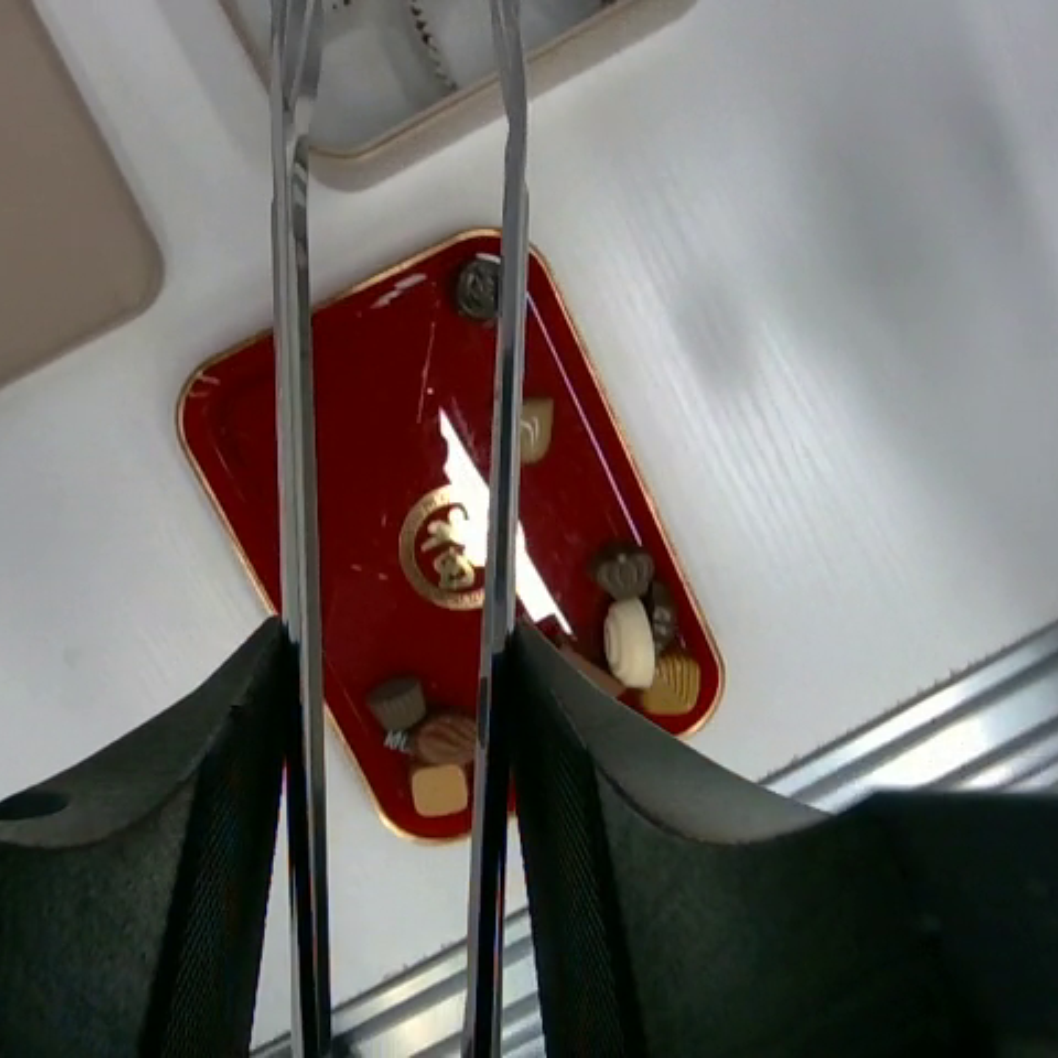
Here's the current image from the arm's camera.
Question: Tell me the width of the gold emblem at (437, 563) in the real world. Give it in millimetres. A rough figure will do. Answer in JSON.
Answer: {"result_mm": 30}

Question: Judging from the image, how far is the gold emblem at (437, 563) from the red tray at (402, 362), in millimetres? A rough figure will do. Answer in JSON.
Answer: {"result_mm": 89}

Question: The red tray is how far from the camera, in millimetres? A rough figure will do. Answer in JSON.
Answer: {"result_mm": 370}

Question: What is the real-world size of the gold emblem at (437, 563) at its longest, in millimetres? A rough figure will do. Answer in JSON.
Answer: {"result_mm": 52}

